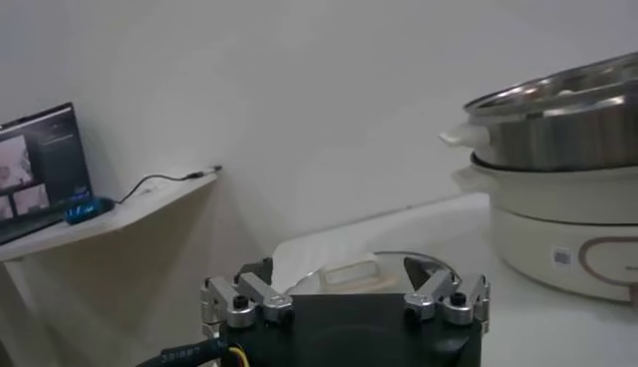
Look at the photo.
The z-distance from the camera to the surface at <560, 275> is 34 cm.
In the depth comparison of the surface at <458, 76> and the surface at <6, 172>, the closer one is the surface at <458, 76>.
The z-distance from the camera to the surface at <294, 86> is 72 cm.
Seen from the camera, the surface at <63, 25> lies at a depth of 75 cm.
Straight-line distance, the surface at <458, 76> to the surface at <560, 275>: 47 cm.
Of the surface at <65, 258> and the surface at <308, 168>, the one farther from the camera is the surface at <65, 258>.
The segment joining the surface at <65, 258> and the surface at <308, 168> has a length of 73 cm.
